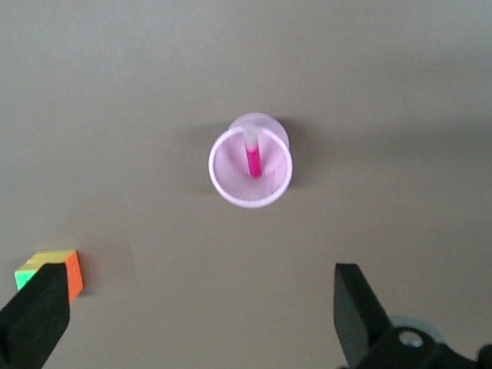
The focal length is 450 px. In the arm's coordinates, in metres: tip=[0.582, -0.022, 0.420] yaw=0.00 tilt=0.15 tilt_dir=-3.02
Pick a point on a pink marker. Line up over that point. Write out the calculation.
Pink marker: pixel (248, 130)
Spot straight below the gripper: (269, 135)
Offset right in the image ≈ -0.017 m
Offset up in the image ≈ 0.019 m
Image right, in the arm's axes = (cos(yaw), sin(yaw)) = (cos(0.00), sin(0.00)) = (1.000, 0.000)
Image up, in the arm's axes = (-sin(yaw), cos(yaw)) = (0.000, 1.000)
Move = offset right · image right + offset up · image up = -0.017 · (1.000, 0.000) + 0.019 · (0.000, 1.000) = (-0.017, 0.019) m
Goal = tip + move = (0.582, -0.022) + (-0.017, 0.019) = (0.565, -0.003) m
Distance to move = √((-0.017)² + 0.019²) = 0.025 m
Lined up before the move (within 0.02 m)? 0.025 ≥ 0.02, so no
